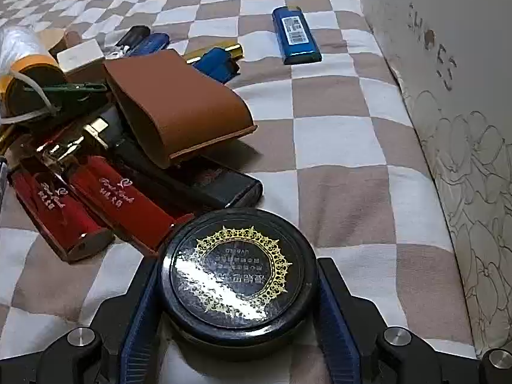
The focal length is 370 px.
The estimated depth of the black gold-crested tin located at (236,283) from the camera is 102 mm.
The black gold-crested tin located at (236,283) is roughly 47 mm across.
